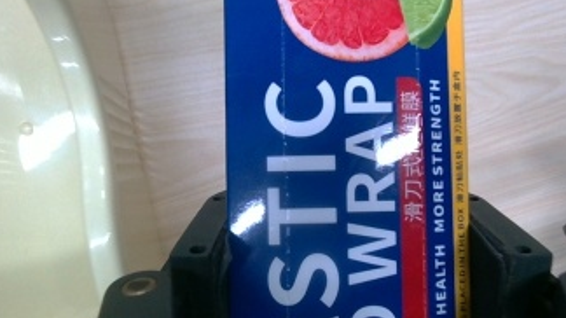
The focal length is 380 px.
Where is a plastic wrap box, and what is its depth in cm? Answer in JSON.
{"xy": [345, 201], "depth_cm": 8.2}
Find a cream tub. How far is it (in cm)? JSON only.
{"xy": [13, 158], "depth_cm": 26.1}
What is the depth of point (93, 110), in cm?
14.4
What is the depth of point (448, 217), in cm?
8.2
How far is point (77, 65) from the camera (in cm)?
13.8
